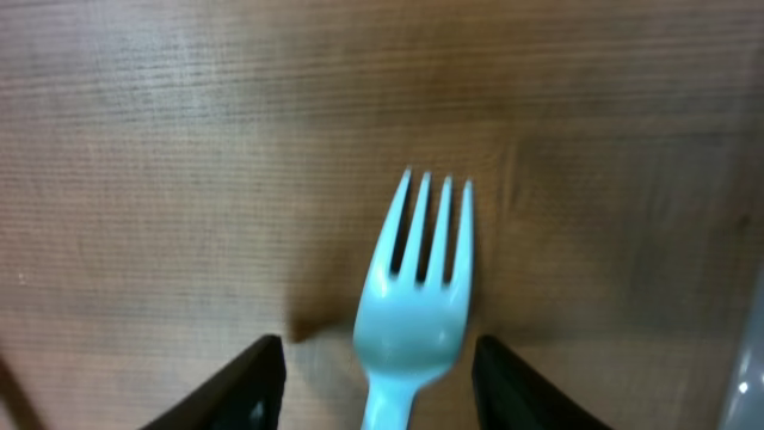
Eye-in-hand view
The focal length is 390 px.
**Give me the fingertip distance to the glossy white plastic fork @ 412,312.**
I'd put it at 1.4 cm.

